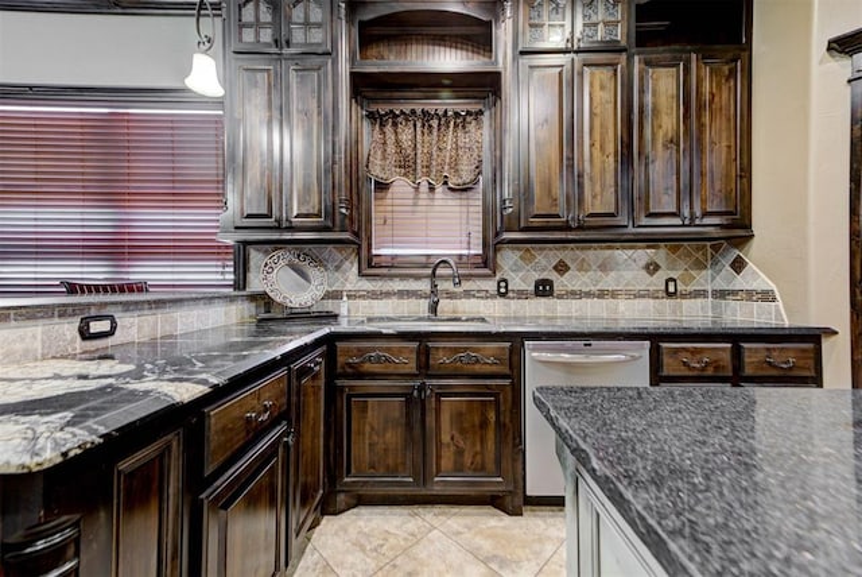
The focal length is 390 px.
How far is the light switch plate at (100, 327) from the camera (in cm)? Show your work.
Endpoints: (77, 329), (117, 324)
Real size ≈ 14.1 cm
Size in the image = √((117 - 77)² + (329 - 324)²) = 40 px
Distance = focal length · real size / size in the image = 390 · 14.1 / 40 = 137.5 cm
